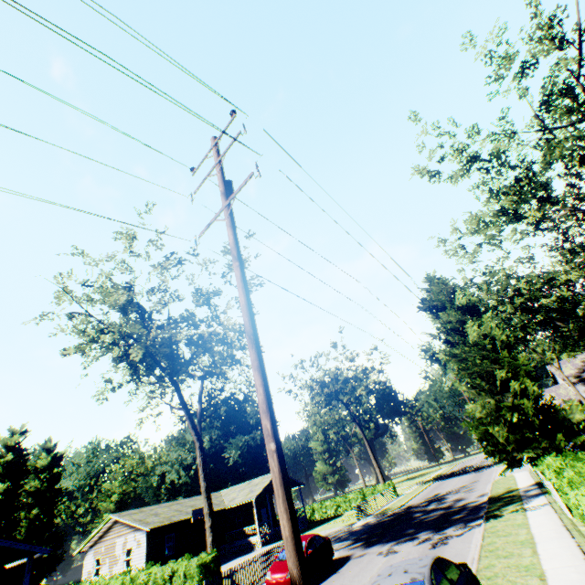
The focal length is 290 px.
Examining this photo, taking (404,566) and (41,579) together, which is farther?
(41,579)

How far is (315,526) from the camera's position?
35312 mm

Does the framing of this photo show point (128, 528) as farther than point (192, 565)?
Yes

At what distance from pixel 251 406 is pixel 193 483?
18302 millimetres

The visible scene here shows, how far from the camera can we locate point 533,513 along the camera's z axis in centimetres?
1381

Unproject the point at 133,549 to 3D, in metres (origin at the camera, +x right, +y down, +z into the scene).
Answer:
(-15.03, 24.38, 27.72)

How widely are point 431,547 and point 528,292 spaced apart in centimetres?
3805

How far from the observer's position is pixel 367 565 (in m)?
14.1

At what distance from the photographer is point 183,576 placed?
49.2 ft

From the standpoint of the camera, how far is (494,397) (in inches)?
792

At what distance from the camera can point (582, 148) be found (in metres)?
17.9

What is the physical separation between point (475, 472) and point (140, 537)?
1625 inches

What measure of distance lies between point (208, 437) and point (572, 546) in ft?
181

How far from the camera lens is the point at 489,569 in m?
9.45

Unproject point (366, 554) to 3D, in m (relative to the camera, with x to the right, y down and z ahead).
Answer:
(4.05, 14.41, 16.09)

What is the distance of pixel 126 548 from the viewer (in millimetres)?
28234

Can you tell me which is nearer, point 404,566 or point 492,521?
point 404,566

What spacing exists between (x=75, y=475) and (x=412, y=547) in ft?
319

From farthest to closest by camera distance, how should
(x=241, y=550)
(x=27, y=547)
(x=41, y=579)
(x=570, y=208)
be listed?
(x=41, y=579) > (x=241, y=550) > (x=570, y=208) > (x=27, y=547)

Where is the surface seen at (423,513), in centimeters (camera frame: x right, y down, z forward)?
(1010, 1700, 2253)

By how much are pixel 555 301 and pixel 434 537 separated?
126 ft

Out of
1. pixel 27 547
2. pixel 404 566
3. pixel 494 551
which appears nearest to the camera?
pixel 404 566

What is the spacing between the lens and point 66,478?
76438 millimetres
